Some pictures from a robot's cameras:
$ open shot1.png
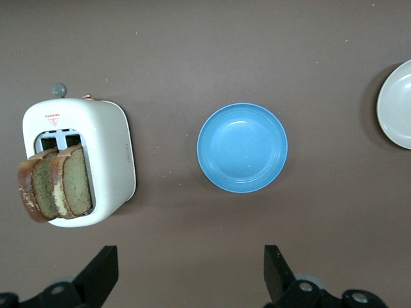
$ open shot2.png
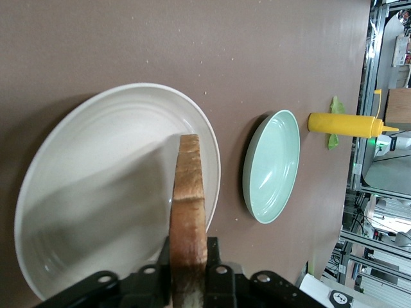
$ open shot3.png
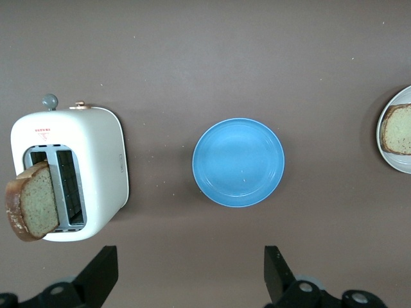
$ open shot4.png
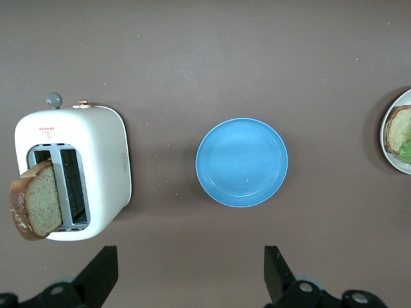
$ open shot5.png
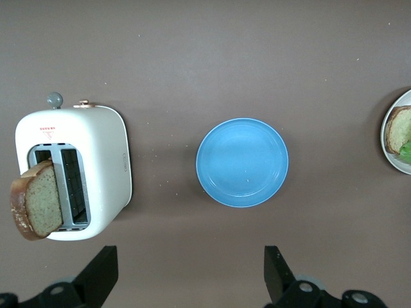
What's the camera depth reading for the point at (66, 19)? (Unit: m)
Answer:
about 0.496 m
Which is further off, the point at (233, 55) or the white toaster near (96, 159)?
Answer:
the point at (233, 55)
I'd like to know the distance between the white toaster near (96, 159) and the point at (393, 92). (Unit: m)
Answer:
about 0.609 m
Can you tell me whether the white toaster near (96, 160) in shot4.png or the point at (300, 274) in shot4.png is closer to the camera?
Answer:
the white toaster near (96, 160) in shot4.png
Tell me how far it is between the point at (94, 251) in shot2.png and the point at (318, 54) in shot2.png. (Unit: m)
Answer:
about 0.633 m
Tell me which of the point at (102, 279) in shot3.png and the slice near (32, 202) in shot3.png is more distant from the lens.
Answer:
the slice near (32, 202) in shot3.png
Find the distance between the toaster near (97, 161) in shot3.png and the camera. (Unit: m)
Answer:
about 0.413 m
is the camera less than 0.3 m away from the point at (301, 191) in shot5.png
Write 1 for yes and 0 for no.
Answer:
0
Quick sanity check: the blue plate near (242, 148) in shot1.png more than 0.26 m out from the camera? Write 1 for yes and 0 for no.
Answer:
1
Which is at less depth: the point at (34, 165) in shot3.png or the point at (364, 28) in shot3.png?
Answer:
the point at (34, 165) in shot3.png
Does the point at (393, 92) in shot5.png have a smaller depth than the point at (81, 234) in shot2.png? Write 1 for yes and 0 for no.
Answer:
0
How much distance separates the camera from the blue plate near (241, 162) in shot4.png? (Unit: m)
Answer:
about 0.551 m
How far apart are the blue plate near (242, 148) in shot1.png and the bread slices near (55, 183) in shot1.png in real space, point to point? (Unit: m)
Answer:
about 0.367 m
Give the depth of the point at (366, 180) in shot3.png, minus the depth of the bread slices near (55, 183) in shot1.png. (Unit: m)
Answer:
0.222 m
